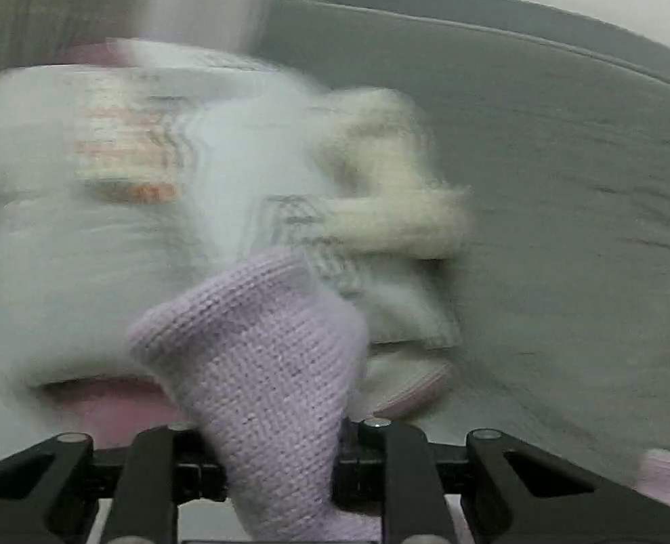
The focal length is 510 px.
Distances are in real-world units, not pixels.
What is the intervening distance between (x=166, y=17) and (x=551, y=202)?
198.2cm

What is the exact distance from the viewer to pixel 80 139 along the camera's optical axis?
1.862 ft

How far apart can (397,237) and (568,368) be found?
0.947ft

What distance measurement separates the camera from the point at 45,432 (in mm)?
464

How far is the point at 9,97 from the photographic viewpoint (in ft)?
2.139

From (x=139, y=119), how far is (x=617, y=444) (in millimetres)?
748

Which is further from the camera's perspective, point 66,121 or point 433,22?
point 433,22

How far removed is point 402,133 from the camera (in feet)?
2.402

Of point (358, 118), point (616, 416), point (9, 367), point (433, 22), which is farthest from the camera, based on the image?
point (433, 22)

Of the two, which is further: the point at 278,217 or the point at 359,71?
the point at 359,71

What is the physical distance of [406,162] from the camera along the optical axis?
690 mm

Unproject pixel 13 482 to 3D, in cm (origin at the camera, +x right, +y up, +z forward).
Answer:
(-5.8, -3.9, 7.3)

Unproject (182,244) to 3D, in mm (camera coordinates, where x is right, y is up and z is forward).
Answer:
(-160, 30, 518)

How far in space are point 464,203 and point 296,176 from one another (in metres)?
0.281

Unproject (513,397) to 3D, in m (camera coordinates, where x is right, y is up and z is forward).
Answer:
(0.253, -0.172, 0.662)

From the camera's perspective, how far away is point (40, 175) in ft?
1.719

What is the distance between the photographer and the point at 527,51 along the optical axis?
69.8 cm

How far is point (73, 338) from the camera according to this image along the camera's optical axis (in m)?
0.442

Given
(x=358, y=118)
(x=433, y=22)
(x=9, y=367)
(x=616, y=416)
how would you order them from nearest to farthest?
(x=9, y=367) → (x=616, y=416) → (x=358, y=118) → (x=433, y=22)

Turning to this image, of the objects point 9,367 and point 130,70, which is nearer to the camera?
point 9,367

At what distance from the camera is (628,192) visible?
584mm

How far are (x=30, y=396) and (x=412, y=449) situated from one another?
556mm

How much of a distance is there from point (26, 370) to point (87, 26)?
2071 mm
